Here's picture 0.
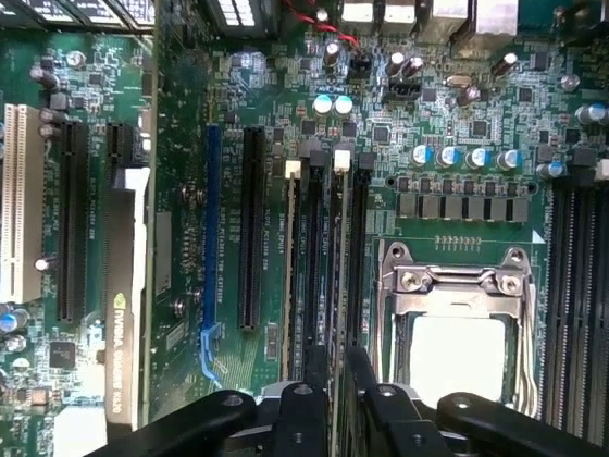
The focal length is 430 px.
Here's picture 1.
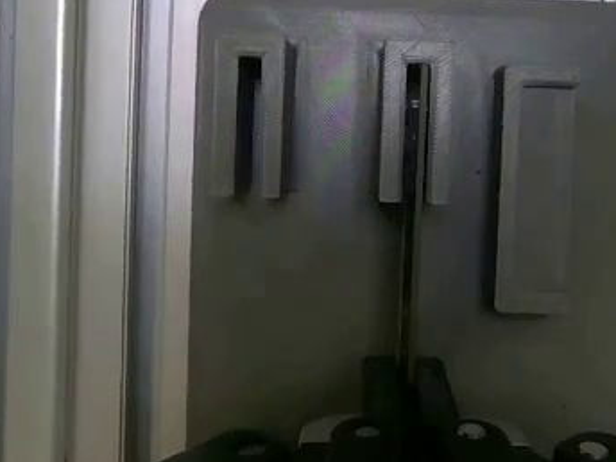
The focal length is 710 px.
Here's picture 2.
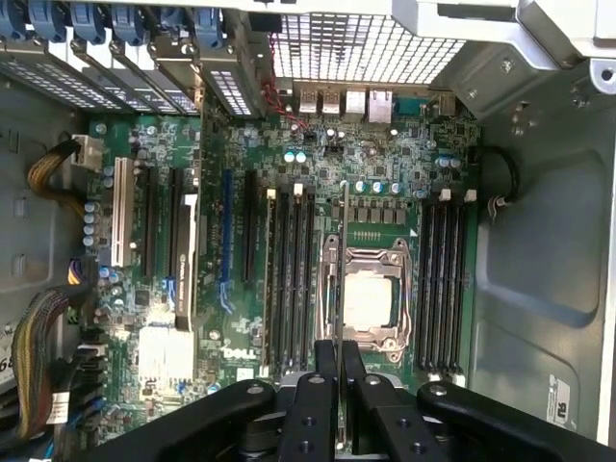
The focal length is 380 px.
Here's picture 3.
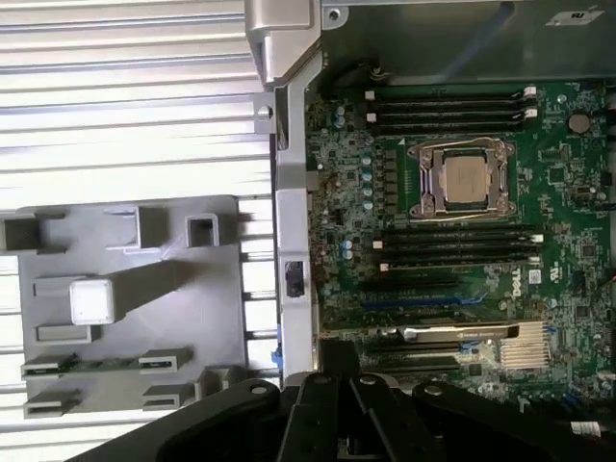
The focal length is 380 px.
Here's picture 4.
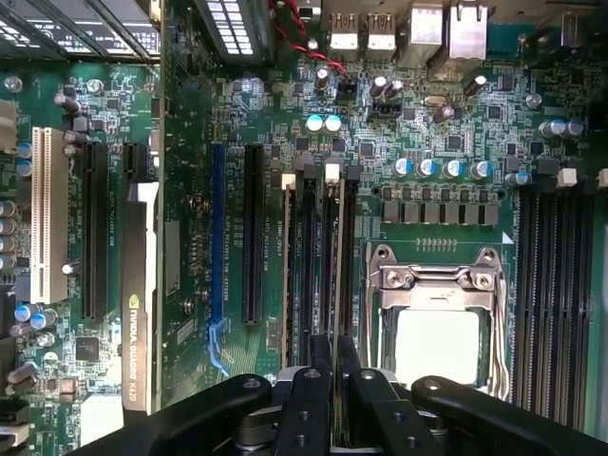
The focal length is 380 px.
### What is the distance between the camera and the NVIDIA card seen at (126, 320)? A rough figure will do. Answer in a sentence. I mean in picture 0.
The camera sees the NVIDIA card seen at (126, 320) at a depth of 13 cm.

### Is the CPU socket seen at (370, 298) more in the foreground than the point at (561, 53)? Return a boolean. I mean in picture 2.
False

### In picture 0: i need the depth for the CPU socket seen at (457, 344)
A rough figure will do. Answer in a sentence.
The distance from the camera to the CPU socket seen at (457, 344) is 19 cm.

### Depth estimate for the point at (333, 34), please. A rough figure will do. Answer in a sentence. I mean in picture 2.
The camera is separated from the point at (333, 34) by 20 cm.

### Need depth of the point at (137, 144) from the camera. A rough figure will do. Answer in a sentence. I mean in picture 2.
The point at (137, 144) is at a depth of 31 cm.

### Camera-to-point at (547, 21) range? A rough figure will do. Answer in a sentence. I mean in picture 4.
Seen from the camera, the point at (547, 21) lies at a depth of 18 cm.

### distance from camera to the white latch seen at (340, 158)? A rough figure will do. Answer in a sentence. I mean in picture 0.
The white latch seen at (340, 158) is at a depth of 18 cm.

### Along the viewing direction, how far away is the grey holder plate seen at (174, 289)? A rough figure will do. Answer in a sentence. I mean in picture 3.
The grey holder plate seen at (174, 289) lies at roughly 37 cm from the camera.

